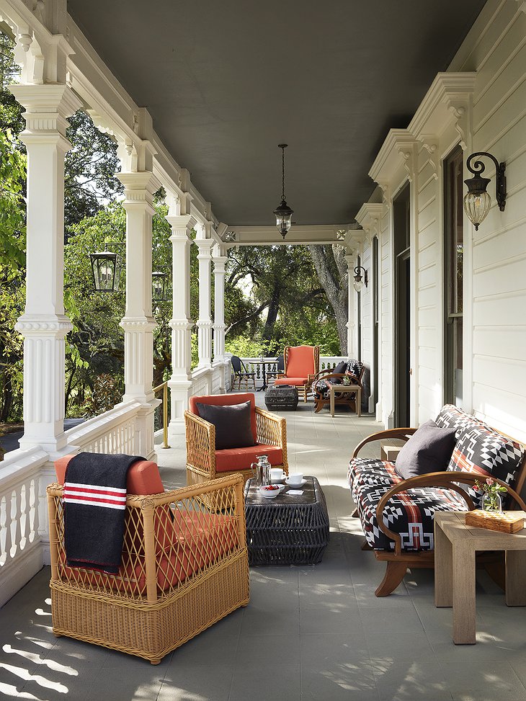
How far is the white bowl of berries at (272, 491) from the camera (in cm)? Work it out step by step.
Endpoints: (257, 491), (284, 488)
Real span ≈ 16.4 cm
Span in pixels = √((284 − 257)² + (491 − 488)²) = 27 px
Focal length ≈ 660 px
Distance = focal length × real span / span in pixels = 660 × 16.4 / 27 = 400.9 cm
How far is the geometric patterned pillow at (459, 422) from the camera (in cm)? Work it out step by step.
Endpoints: (446, 404), (482, 426)
Real span ≈ 28.4 cm
Span in pixels = √((482 − 446)² + (426 − 404)²) = 42 px
Distance = focal length × real span / span in pixels = 660 × 28.4 / 42 = 446.3 cm
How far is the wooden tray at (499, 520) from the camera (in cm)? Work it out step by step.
Endpoints: (465, 520), (525, 520)
Real span ≈ 27.6 cm
Span in pixels = 525 − 465 = 60 px
Distance = focal length × real span / span in pixels = 660 × 27.6 / 60 = 303.6 cm
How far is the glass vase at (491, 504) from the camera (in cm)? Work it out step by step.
Endpoints: (481, 502), (501, 502)
Real span ≈ 9.3 cm
Span in pixels = 501 − 481 = 20 px
Distance = focal length × real span / span in pixels = 660 × 9.3 / 20 = 306.9 cm
